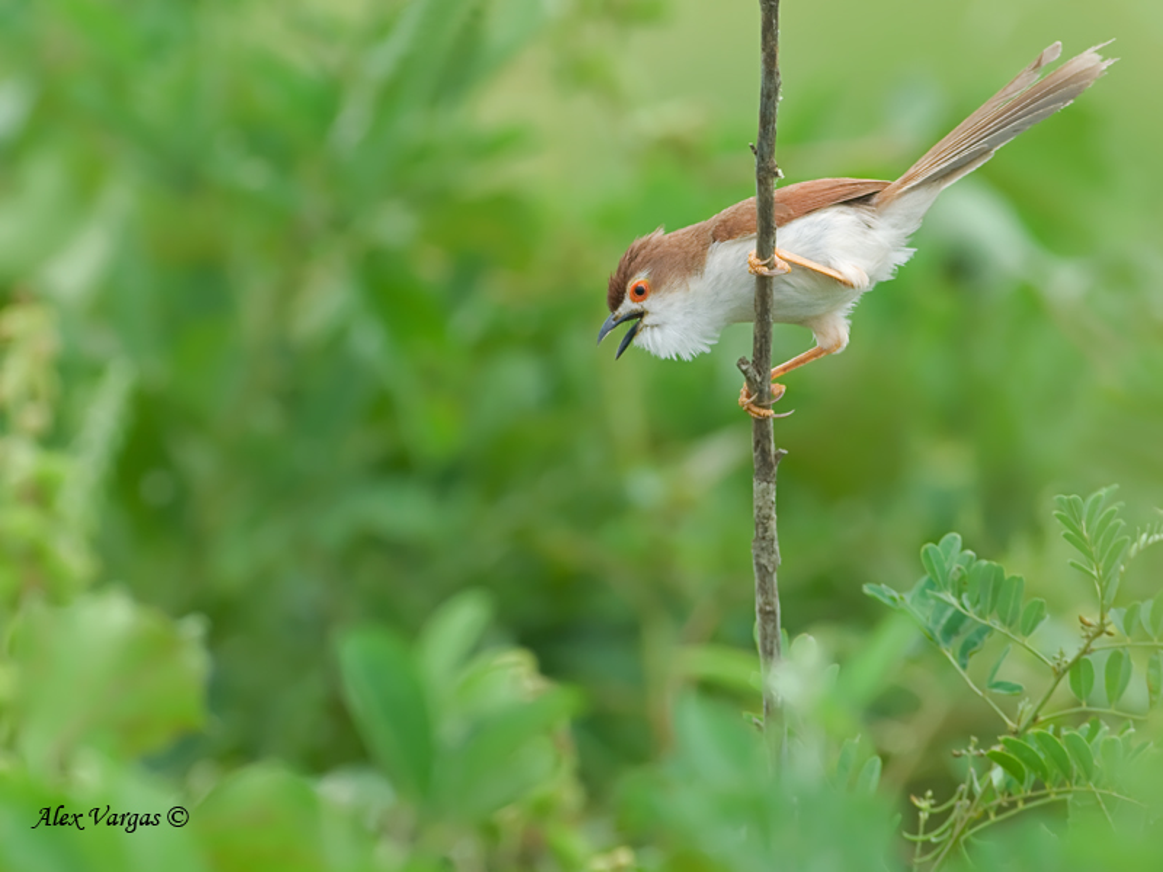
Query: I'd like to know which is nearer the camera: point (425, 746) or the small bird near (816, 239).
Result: small bird near (816, 239)
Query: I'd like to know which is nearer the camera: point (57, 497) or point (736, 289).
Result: point (736, 289)
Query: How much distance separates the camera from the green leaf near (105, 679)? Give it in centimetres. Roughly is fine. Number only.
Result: 63
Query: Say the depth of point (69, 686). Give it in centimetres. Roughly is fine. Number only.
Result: 62
